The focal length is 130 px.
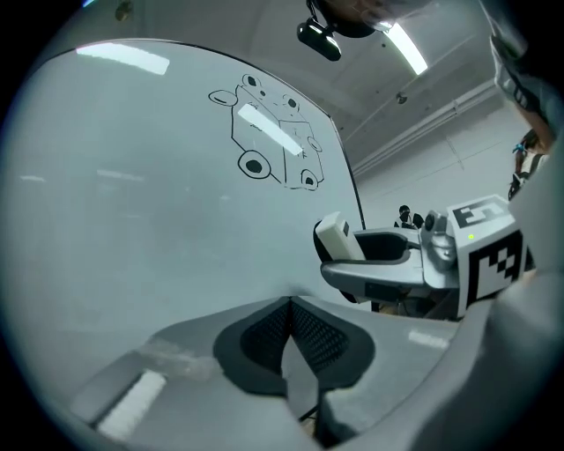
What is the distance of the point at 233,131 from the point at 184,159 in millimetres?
86

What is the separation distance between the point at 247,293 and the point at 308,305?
8.1cm

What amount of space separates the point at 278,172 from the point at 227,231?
120 mm

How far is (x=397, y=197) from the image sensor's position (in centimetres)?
177.8

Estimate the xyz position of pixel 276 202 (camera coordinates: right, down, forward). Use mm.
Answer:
(-15, -38, 185)

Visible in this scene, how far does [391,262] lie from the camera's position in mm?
100

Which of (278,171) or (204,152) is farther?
(278,171)

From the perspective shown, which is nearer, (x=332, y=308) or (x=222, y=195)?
(x=332, y=308)

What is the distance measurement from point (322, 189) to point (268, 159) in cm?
12.6

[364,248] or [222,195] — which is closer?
[222,195]

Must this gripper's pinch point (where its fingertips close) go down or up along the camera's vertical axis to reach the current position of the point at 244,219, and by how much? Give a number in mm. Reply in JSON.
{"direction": "up", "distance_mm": 65}

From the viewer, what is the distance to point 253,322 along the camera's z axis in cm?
6.5

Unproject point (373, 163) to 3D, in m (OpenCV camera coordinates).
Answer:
(1.634, -1.254, 2.112)

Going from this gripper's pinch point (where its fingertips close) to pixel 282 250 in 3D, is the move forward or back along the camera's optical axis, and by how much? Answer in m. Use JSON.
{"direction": "forward", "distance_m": 0.067}

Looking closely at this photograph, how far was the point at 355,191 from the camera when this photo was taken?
36.1cm

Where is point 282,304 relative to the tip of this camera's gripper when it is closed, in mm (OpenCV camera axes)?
(-11, 3, -18)

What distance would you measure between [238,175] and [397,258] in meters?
0.22

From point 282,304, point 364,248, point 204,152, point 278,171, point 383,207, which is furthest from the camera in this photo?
point 383,207

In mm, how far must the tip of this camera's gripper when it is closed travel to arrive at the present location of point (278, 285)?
61

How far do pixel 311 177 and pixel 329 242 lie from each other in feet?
0.53

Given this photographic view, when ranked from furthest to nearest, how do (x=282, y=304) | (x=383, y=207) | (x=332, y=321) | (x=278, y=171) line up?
(x=383, y=207) → (x=278, y=171) → (x=282, y=304) → (x=332, y=321)

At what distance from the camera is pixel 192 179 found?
123mm

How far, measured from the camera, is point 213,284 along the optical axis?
4.73 inches

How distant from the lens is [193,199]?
0.12 metres

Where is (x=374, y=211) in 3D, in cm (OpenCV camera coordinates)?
(161.7, -32.2, 217.6)

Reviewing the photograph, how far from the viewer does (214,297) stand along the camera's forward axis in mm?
117

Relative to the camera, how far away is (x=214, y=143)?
0.466 ft
